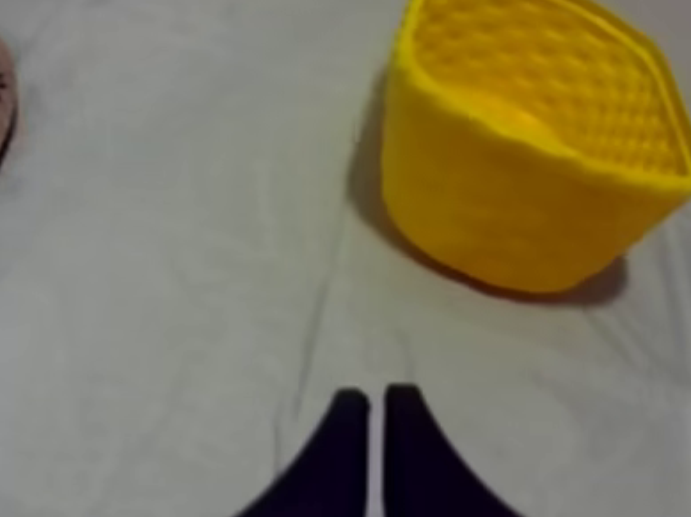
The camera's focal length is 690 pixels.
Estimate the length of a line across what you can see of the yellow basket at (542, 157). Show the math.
True span ≈ 15.8 cm
Edge pixels: (388, 83), (690, 195)
Span in the image = √((690 − 388)² + (195 − 83)²) = 322 px
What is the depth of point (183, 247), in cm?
32.9
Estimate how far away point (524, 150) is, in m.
0.300
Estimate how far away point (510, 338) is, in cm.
36.1
